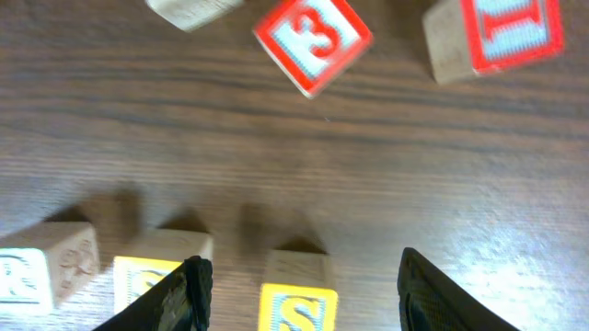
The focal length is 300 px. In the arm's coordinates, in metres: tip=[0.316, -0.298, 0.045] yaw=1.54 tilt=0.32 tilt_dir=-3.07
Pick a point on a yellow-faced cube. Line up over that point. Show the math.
Yellow-faced cube: pixel (299, 294)
Where the gripper would land: (296, 220)
Gap right in the image ≈ 0.002 m
Gap up in the image ≈ -0.021 m
Image right, in the arm's axes = (cos(yaw), sin(yaw)) = (cos(1.54), sin(1.54)) = (0.031, 1.000)
Image up, in the arm's axes = (-sin(yaw), cos(yaw)) = (-1.000, 0.031)
Move = gap right · image right + gap up · image up = 0.002 · (0.031, 1.000) + (-0.021) · (-1.000, 0.031) = (0.021, 0.001) m
New position = tip + move = (0.316, -0.298) + (0.021, 0.001) = (0.337, -0.297) m
Length of the move = √(0.021² + 0.001²) = 0.021 m
Lined up before the move (within 0.02 m)? 0.021 ≥ 0.02, so no
